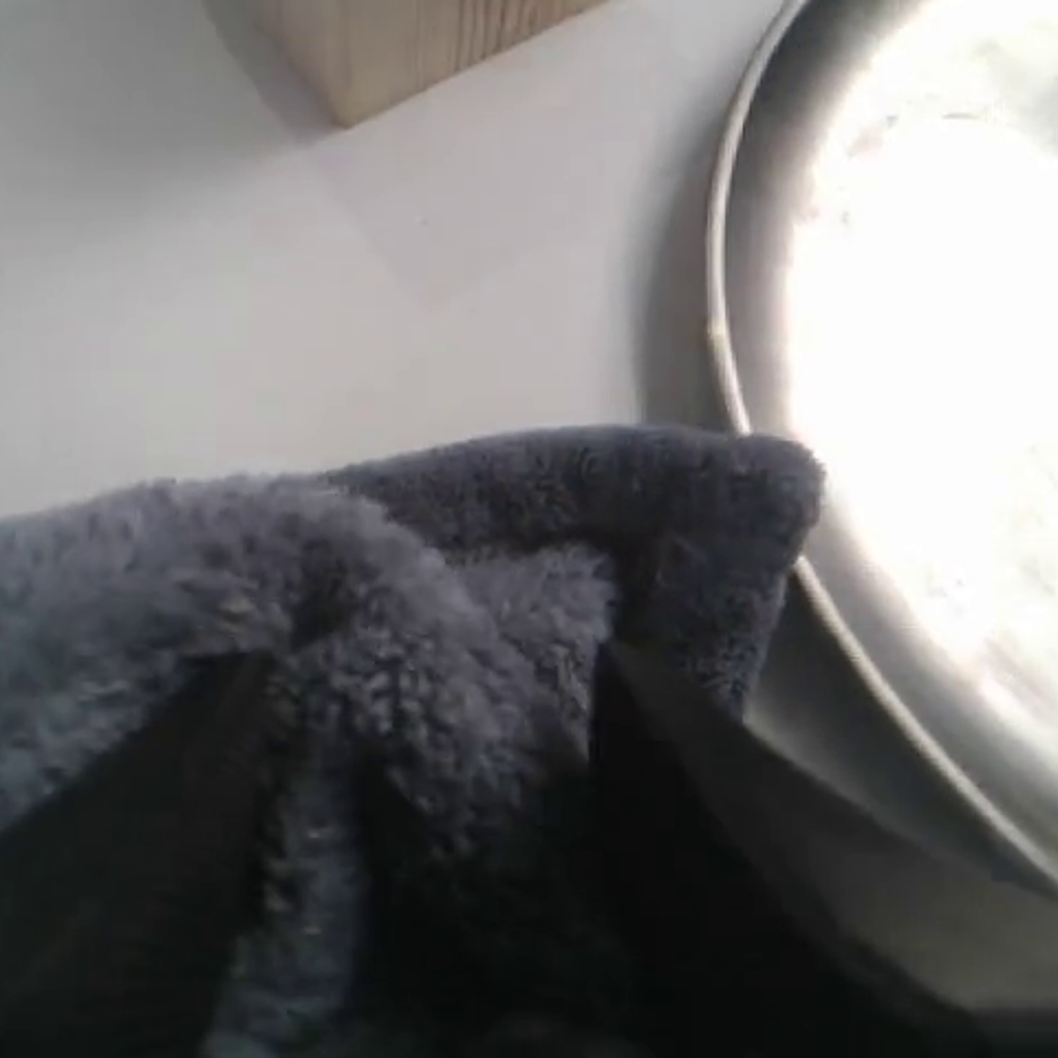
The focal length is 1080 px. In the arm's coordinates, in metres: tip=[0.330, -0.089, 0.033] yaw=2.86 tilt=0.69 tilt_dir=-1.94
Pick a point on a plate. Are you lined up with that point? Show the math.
Plate: at (957, 331)
Going straight down, the gripper lands at: (439, 769)
Error right in the image ≈ 0.108 m
Error up in the image ≈ 0.088 m
Image right, in the arm's axes = (cos(yaw), sin(yaw)) = (cos(2.86), sin(2.86)) = (-0.961, 0.278)
Image up, in the arm's axes = (-sin(yaw), cos(yaw)) = (-0.278, -0.961)
Move = error right × image right + error up × image up = 0.108 × (-0.961, 0.278) + 0.088 × (-0.278, -0.961) = (-0.128, -0.055) m
Goal = tip + move = (0.330, -0.089) + (-0.128, -0.055) = (0.202, -0.144) m
Length of the move = √((-0.128)² + (-0.055)²) = 0.139 m
Lined up (within 0.02 m)? 0.139 ≥ 0.02, so no
